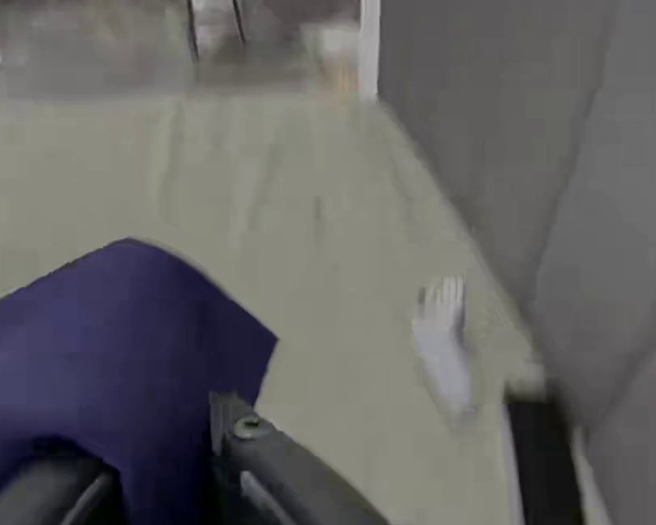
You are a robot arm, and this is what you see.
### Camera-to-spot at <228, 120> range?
0.856 m

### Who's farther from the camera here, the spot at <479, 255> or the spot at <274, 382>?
the spot at <479, 255>

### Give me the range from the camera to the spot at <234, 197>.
0.650 m

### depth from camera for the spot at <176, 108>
0.890 m

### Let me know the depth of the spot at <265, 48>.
3.102 m

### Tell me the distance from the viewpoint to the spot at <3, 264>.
0.482 m

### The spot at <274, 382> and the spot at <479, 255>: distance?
0.323 m

